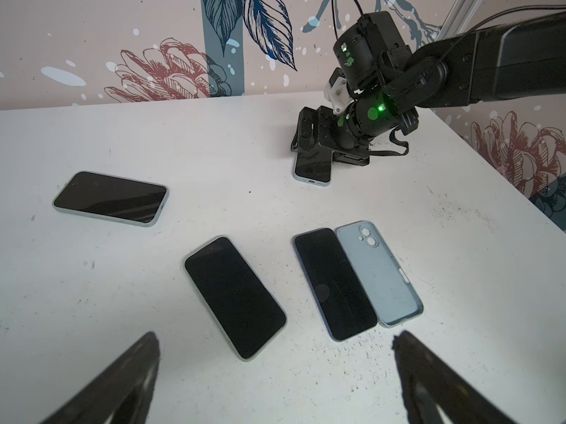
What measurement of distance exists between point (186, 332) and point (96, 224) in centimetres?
20.7

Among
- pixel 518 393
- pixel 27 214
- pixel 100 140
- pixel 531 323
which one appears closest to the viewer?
pixel 518 393

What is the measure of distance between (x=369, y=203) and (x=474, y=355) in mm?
249

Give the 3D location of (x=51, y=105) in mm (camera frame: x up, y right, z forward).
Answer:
(207, -481, 473)

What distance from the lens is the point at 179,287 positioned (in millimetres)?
314

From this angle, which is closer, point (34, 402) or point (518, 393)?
point (34, 402)

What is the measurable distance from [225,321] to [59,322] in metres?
0.190

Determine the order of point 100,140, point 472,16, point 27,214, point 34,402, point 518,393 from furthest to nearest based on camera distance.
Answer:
point 472,16, point 100,140, point 27,214, point 518,393, point 34,402

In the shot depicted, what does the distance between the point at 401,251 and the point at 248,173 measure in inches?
11.64

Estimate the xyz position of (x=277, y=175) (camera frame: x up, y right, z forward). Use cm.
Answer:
(6.6, -1.2, 45.7)

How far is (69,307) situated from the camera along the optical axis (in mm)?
280

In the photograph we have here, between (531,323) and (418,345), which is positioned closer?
(418,345)

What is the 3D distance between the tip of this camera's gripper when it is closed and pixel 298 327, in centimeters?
23.5

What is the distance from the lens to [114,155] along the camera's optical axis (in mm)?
421

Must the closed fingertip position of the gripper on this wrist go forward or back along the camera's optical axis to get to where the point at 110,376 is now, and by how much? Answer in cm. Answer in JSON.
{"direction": "back", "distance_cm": 2.6}

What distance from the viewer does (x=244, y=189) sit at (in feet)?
1.394

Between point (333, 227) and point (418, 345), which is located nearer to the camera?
point (418, 345)

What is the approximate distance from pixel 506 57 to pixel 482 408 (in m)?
0.254

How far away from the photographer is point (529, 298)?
394 mm

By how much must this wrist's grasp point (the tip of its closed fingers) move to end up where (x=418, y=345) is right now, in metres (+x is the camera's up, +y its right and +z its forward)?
(0.006, 0.050, -0.012)

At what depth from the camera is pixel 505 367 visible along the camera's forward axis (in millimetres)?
327

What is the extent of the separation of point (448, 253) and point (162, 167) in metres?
0.519

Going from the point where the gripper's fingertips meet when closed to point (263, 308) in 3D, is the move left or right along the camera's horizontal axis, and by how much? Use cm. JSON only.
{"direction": "left", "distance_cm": 2.3}

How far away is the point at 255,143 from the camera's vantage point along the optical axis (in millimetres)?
498

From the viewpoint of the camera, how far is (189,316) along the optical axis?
29.7cm

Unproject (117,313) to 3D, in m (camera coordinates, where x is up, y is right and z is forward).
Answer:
(-0.115, -0.202, 0.285)

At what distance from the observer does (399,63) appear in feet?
0.927
